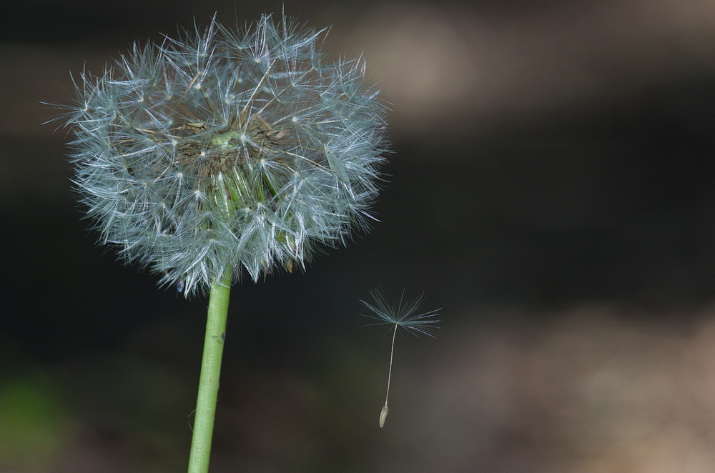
What is the distance between the camera and the dandelion seed head @ [226, 152]?
=> around 9.5 cm
what is distance of the spot at pixel [248, 142] to the camera
=> around 9.5 cm
What depth would a depth sensor at the camera report for the spot at pixel [174, 95]?
=> around 10.1 cm
How far back from the lens is the spot at pixel [198, 254]?
=> around 9.8 cm
What's the camera depth reading for the spot at pixel [141, 192]?
=> around 9.9 cm
